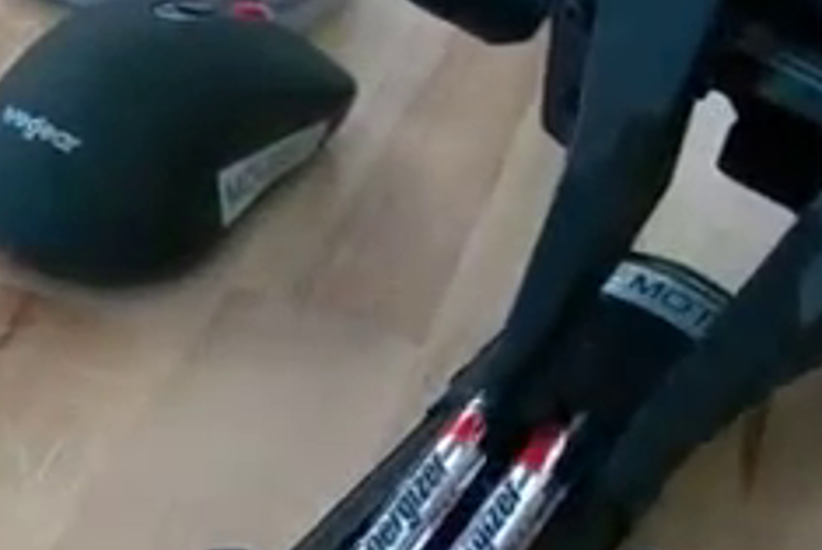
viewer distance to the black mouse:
23.5 cm
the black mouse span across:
5.7 cm
